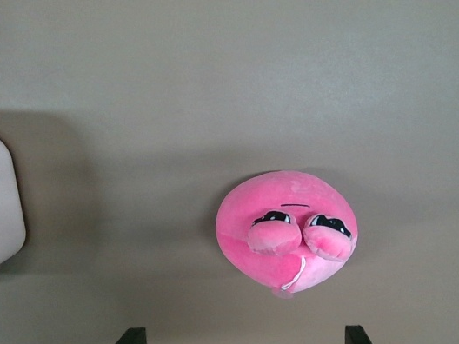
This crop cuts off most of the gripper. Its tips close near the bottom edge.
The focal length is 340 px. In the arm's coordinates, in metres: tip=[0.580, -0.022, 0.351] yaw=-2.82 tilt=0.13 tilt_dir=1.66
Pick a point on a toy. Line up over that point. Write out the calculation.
Toy: at (285, 228)
Where the gripper would land: (260, 226)
Error right in the image ≈ 0.023 m
Error up in the image ≈ 0.001 m
Image right, in the arm's axes = (cos(yaw), sin(yaw)) = (cos(-2.82), sin(-2.82)) = (-0.949, -0.316)
Image up, in the arm's axes = (-sin(yaw), cos(yaw)) = (0.316, -0.949)
Move = error right × image right + error up × image up = 0.023 × (-0.949, -0.316) + 0.001 × (0.316, -0.949) = (-0.022, -0.008) m
Goal = tip + move = (0.580, -0.022) + (-0.022, -0.008) = (0.558, -0.030) m
Distance to move = √((-0.022)² + (-0.008)²) = 0.023 m
Already lined up (within 0.02 m)? 0.023 ≥ 0.02, so no
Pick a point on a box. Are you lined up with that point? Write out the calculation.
Box: at (0, 204)
Where the gripper would land: (260, 226)
Error right in the image ≈ -0.350 m
Error up in the image ≈ 0.000 m
Image right, in the arm's axes = (cos(yaw), sin(yaw)) = (cos(-2.82), sin(-2.82)) = (-0.949, -0.316)
Image up, in the arm's axes = (-sin(yaw), cos(yaw)) = (0.316, -0.949)
Move = error right × image right + error up × image up = -0.350 × (-0.949, -0.316) + 0.000 × (0.316, -0.949) = (0.332, 0.111) m
Goal = tip + move = (0.580, -0.022) + (0.332, 0.111) = (0.912, 0.089) m
Distance to move = √(0.332² + 0.111²) = 0.350 m
Lined up (within 0.02 m)? 0.350 ≥ 0.02, so no
